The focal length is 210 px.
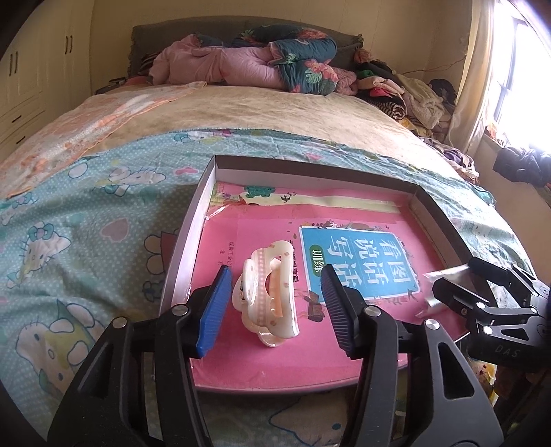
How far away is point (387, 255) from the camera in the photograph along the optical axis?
197mm

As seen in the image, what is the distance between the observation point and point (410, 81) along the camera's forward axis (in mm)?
1290

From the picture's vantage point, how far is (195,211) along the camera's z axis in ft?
0.563

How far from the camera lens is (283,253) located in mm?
152

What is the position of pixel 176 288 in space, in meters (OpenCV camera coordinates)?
(-0.063, 0.045, 0.121)

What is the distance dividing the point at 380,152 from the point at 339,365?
488mm

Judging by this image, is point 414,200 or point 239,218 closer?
point 239,218

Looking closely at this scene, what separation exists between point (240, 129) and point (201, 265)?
0.306 metres

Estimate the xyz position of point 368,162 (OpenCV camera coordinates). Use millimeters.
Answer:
(185, -110, 378)

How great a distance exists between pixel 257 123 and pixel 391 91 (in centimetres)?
139.2

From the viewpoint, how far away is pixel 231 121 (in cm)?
42.5

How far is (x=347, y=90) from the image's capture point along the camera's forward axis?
128.9 cm

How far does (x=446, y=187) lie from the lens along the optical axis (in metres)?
0.384

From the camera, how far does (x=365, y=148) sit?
17.97 inches

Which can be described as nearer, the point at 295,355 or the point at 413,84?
the point at 295,355

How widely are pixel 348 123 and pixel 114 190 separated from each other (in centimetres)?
63.6

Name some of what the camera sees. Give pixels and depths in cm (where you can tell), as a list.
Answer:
- bed [86,206]
- pink book cover [344,213]: 24.1 cm
- shallow box [203,206]: 19.8 cm

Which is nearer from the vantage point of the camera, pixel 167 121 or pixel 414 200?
pixel 414 200
